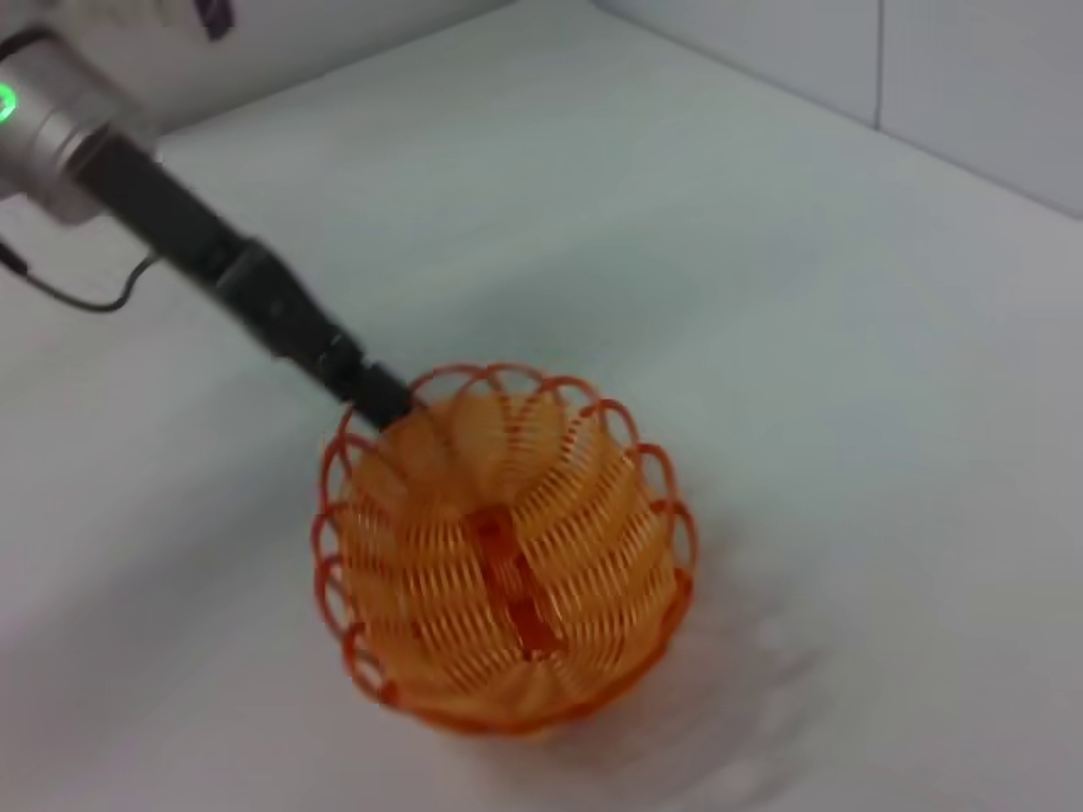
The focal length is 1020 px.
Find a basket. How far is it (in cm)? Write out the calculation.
Position in the image: (505, 540)
Opposite edges: (313, 548), (696, 548)
Span in the image = 696 - 313 = 383 px
True span: about 14.4 cm
Depth = focal length * true span / span in the image = 1020 * 14.4 / 383 = 38.3 cm
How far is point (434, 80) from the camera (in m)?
0.75
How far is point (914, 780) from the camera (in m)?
0.29
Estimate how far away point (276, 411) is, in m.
0.48
